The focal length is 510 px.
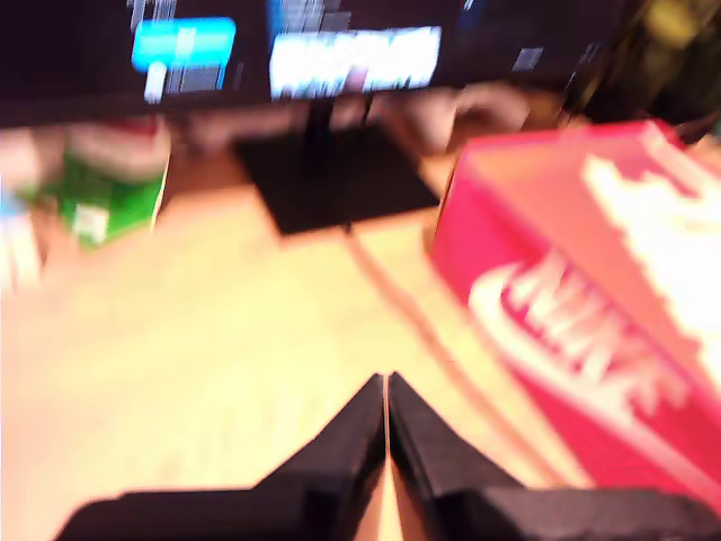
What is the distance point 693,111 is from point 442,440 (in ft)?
2.540

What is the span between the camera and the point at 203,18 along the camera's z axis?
348mm

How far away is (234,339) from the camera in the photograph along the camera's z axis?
1.261ft

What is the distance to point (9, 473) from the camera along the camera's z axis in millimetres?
296

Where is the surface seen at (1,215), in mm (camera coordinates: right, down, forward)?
(-275, -48, 379)

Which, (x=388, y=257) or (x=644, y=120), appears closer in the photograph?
(x=388, y=257)

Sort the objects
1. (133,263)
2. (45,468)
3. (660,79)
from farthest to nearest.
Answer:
1. (660,79)
2. (133,263)
3. (45,468)

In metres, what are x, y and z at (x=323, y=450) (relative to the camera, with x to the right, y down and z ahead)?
(-0.009, 0.030, 0.091)

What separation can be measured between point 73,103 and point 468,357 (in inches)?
13.21

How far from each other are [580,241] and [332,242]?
225 millimetres

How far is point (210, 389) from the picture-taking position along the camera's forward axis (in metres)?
0.352

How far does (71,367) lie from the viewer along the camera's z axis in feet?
1.153

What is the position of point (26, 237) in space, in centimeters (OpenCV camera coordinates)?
(-25.9, -3.3, 38.3)

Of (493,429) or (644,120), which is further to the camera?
(644,120)

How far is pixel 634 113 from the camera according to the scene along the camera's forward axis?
663 millimetres

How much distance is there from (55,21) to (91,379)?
0.229 metres

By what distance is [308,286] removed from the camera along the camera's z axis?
433 mm

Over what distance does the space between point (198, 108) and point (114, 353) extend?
19.0cm

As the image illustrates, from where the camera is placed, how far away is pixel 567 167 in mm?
403

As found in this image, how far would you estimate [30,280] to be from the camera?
40.3 cm

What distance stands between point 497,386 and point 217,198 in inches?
12.57

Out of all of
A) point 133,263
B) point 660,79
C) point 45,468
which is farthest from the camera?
point 660,79

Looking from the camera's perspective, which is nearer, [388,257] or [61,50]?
[61,50]
